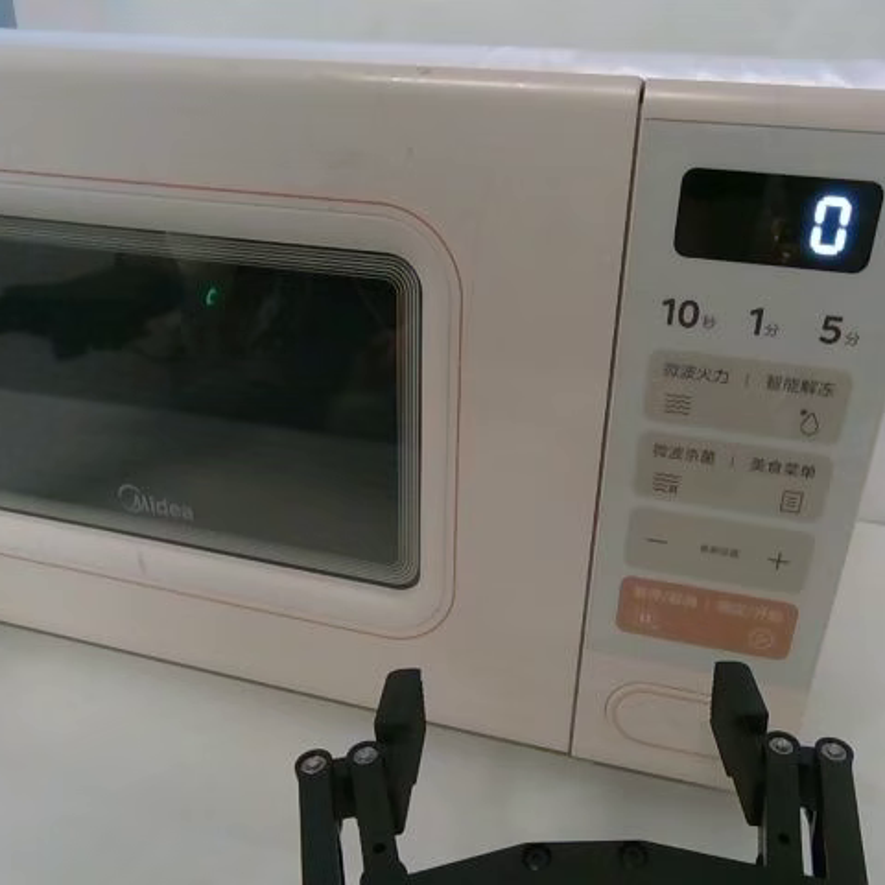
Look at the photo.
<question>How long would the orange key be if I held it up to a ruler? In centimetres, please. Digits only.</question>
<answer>6</answer>
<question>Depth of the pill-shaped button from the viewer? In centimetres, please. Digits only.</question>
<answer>26</answer>
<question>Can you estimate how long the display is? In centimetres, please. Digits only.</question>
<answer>5</answer>
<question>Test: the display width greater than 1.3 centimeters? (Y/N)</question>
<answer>Y</answer>
